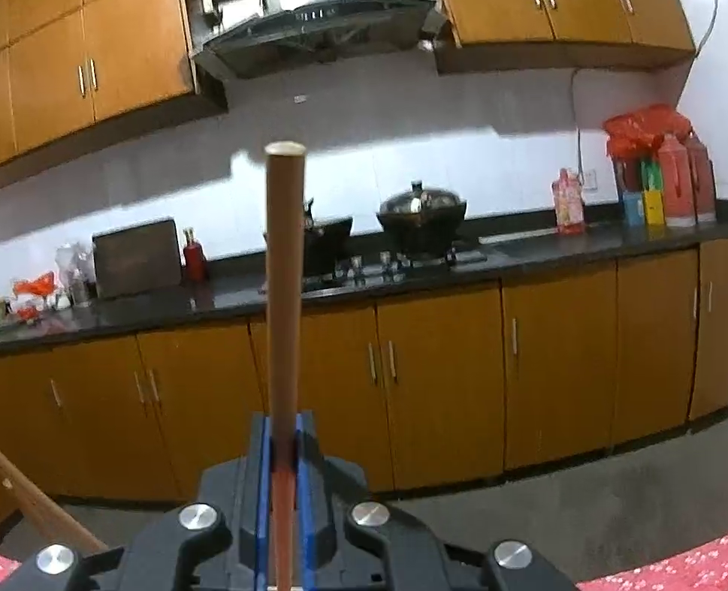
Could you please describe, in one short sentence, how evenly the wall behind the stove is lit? The wall is lit unevenly, with a shadow across its upper part and a brighter area below.
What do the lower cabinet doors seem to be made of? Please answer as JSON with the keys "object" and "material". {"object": "lower cabinet doors", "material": "wood"}
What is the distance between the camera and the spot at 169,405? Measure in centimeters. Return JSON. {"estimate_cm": 139}
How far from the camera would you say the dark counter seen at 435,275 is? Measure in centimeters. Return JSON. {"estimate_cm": 135}
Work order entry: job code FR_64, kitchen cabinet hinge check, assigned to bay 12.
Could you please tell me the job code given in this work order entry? FR_64
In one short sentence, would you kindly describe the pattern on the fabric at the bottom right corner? The fabric is pinkish-red with a small, light-coloured pattern.
